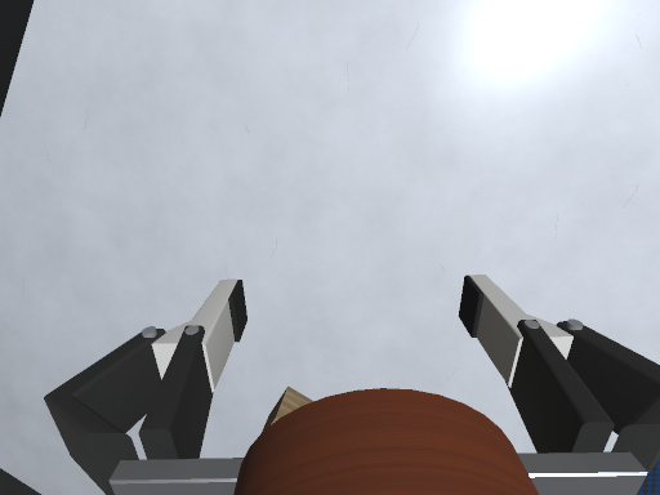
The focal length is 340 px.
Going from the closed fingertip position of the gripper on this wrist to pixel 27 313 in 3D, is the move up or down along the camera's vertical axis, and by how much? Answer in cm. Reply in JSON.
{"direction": "down", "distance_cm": 4.1}

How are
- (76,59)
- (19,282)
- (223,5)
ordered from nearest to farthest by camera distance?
(223,5) → (76,59) → (19,282)

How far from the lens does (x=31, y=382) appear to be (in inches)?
14.07

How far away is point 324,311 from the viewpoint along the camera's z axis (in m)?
0.28

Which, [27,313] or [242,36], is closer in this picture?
[242,36]

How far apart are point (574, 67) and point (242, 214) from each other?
246 millimetres

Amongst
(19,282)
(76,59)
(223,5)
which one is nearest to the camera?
(223,5)

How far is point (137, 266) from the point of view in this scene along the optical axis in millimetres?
299

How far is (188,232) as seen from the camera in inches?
11.13

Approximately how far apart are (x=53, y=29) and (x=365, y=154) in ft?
0.82

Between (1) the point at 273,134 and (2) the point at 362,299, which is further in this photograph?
(2) the point at 362,299

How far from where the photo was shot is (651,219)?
22.9 centimetres

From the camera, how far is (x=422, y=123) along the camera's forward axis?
0.23 m

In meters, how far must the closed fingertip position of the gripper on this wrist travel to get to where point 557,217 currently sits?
0.17

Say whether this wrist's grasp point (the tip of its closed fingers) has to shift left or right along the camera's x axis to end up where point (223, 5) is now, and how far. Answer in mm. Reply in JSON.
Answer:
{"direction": "left", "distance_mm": 84}

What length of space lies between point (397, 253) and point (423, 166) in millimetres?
66

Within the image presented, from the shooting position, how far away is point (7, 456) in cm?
39.7

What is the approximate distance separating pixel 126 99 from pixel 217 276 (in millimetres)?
153

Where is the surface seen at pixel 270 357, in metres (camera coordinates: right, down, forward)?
(-0.054, 0.099, 0.305)

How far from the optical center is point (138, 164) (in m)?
0.27

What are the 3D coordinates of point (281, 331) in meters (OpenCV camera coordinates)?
(-0.042, 0.074, 0.296)

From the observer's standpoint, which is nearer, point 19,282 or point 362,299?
point 362,299

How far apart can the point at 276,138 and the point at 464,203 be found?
145 mm

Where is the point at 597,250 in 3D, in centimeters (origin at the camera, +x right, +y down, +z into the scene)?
(18.9, 0.2, 24.0)

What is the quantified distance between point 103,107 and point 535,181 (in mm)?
325

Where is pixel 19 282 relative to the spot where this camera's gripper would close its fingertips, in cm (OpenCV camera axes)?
(-30.7, 0.9, 16.0)

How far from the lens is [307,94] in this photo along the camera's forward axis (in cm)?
24.0
